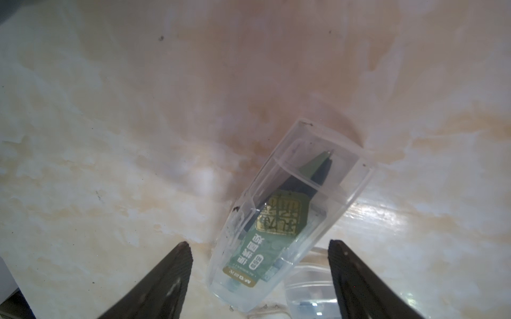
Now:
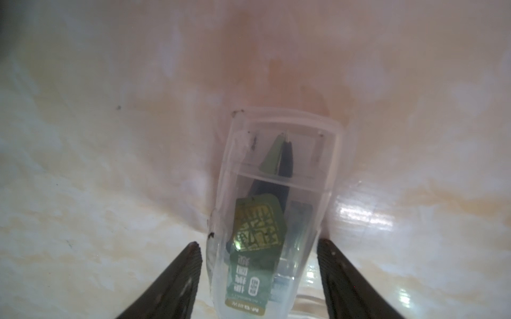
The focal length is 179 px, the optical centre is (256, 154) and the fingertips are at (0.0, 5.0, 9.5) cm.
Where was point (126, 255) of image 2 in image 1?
[154, 205]
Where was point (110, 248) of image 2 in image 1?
[138, 198]
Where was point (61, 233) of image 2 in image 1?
[91, 184]
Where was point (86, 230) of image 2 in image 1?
[117, 178]
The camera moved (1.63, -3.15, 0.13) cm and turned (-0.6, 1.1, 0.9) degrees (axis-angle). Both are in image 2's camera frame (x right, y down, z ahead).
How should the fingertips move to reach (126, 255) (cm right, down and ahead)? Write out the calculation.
In image 1: (154, 205)
Lens distortion: small
With the camera's turn undone = (154, 205) rotated by (0.6, -1.1, -0.9) degrees = (151, 205)
Parallax in y = 205 - 255 = -50 px
Pixels from centre = 205 - 154 = 51 px
Depth = (focal length · move down - pixels from centre · move ahead) / parallax = (179 · (-3.15) - 51 · 0.13) / (-50) = (-563.85 - 6.63) / (-50) = -570.48 / (-50) = 11.4 cm
Right of the camera ≈ -8.3 cm
Down from the camera ≈ 6.1 cm
From the fingertips = (right, down, depth) - fingertips = (-8.3, 6.1, 11.4) - (0.0, 5.0, 9.5) = (-8.3, 1.1, 1.9) cm
Between the fingers? no
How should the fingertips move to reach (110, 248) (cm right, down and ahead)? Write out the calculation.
In image 1: (138, 198)
Lens distortion: small
With the camera's turn undone = (138, 198) rotated by (0.6, -1.1, -0.9) degrees = (134, 198)
Parallax in y = 198 - 248 = -50 px
Pixels from centre = 198 - 154 = 44 px
Depth = (focal length · move down - pixels from centre · move ahead) / parallax = (179 · (-3.15) - 44 · 0.13) / (-50) = (-563.85 - 5.72) / (-50) = -569.57 / (-50) = 11.4 cm
Right of the camera ≈ -9.4 cm
Down from the camera ≈ 5.7 cm
From the fingertips = (right, down, depth) - fingertips = (-9.4, 5.7, 11.4) - (0.0, 5.0, 9.5) = (-9.4, 0.7, 1.9) cm
Between the fingers? no
